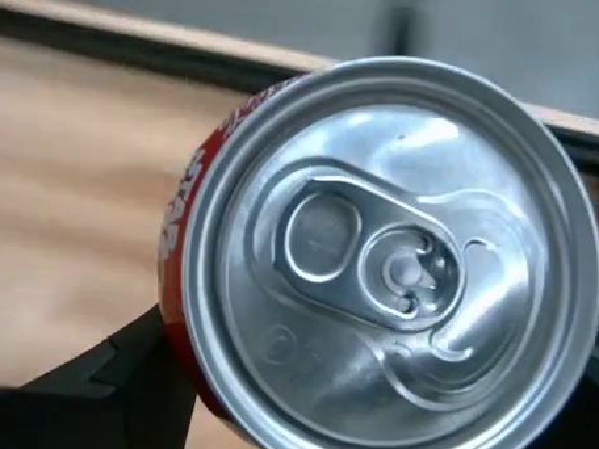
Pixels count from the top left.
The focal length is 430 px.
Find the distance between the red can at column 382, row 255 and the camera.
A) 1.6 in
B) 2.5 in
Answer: B
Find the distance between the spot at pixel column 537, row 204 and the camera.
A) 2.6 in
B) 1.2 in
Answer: A
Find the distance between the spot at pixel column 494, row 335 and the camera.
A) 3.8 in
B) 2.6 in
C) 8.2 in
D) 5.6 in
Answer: B
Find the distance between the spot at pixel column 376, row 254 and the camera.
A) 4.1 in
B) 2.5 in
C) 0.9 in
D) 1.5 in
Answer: B
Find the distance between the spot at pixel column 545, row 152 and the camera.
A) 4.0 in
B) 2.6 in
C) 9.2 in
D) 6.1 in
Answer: B
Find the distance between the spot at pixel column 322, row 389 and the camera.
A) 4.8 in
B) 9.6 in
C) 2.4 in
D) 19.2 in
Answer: C
